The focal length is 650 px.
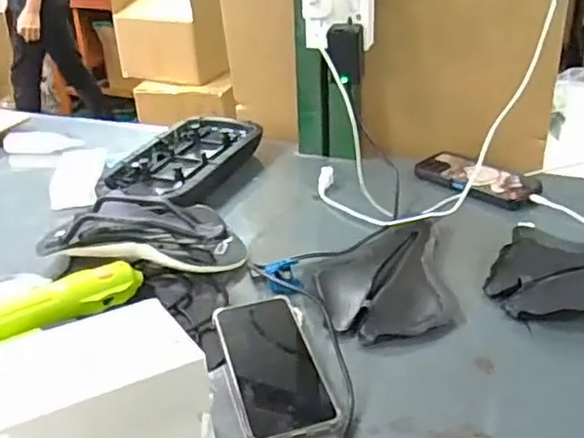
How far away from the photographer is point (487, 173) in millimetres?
924

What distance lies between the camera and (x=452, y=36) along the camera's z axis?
2.947ft

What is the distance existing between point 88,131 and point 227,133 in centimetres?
31.0

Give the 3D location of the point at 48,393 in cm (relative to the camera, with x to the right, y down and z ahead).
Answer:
(-17.3, 12.4, 46.4)

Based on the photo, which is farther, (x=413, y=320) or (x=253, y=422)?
(x=413, y=320)

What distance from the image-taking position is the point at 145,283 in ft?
2.341

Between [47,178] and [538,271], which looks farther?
[47,178]

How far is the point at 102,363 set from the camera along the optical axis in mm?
488

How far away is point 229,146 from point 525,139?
0.469 metres

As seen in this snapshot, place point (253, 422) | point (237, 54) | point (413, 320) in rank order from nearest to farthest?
point (253, 422) < point (413, 320) < point (237, 54)

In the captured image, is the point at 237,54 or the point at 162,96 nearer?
the point at 237,54

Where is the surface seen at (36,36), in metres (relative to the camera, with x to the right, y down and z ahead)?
(-1.066, -0.761, 2.679)

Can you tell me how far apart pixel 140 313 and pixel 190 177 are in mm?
388

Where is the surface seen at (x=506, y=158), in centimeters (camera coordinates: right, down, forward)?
(34.9, -9.8, 104.6)

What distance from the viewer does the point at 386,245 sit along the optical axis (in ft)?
2.517

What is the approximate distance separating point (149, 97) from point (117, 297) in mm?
1603

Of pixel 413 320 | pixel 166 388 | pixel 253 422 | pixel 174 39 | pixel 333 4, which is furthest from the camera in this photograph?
pixel 174 39

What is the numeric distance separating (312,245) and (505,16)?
1.393 ft

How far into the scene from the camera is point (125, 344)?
1.649 feet

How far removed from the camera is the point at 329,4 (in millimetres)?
838

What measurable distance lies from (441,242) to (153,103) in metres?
1.600

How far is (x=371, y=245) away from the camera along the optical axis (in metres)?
0.772

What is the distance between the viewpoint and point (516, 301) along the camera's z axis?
665mm
